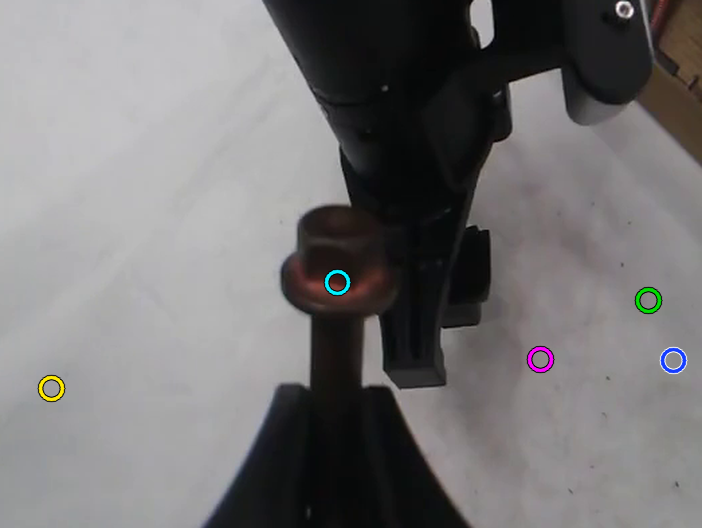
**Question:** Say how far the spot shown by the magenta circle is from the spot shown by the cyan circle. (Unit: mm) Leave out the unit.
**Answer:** 239

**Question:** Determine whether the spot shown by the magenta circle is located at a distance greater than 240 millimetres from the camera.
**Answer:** Yes.

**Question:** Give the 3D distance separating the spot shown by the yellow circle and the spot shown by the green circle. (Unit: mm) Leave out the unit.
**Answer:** 305

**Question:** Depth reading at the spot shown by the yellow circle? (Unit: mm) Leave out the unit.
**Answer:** 355

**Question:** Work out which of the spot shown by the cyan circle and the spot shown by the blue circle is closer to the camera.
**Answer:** spot shown by the cyan circle

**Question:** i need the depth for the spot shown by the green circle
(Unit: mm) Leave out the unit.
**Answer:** 313

